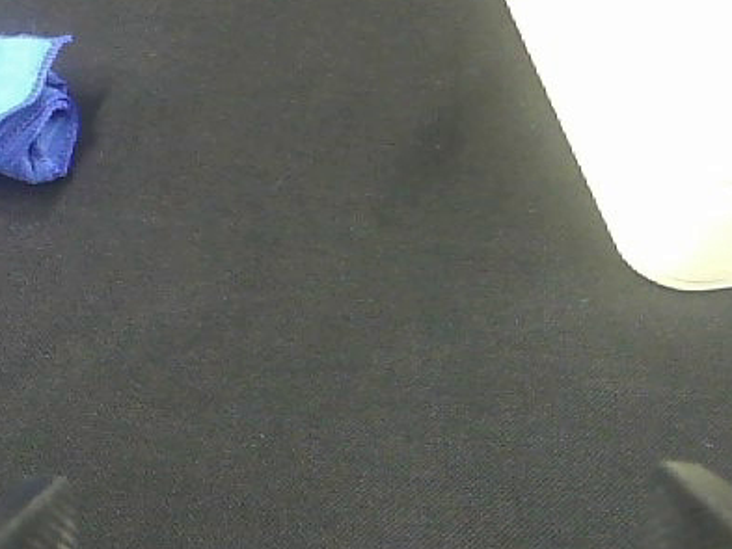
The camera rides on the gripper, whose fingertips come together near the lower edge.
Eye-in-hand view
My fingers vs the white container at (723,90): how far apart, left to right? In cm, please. right: 14.3 centimeters
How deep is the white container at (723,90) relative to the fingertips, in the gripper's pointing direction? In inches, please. 9.7 inches
